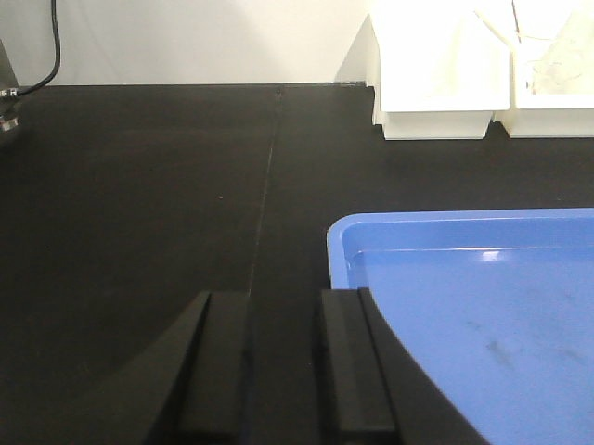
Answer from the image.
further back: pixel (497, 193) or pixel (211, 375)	pixel (497, 193)
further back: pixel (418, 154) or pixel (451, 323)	pixel (418, 154)
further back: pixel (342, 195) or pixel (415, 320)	pixel (342, 195)
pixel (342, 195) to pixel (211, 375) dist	442 mm
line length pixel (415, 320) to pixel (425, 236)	91 mm
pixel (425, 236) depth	432 mm
